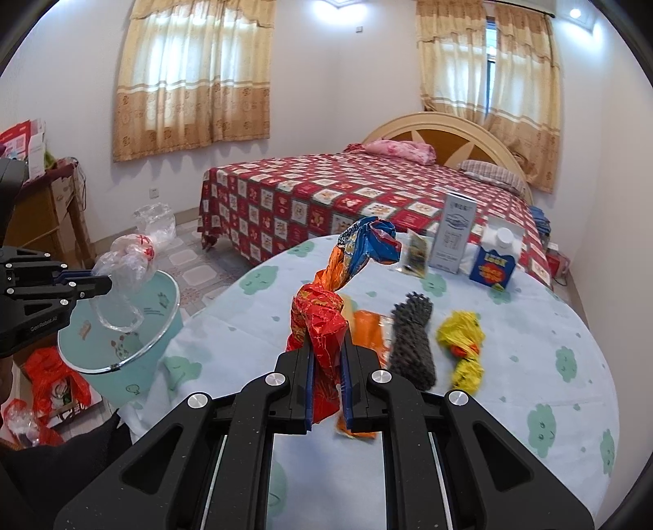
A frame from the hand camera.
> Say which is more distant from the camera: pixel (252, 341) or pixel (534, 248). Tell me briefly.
Pixel (534, 248) is further away.
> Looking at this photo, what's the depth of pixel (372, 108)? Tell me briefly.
2434 mm, roughly.
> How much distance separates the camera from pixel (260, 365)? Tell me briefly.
That's 214 mm.
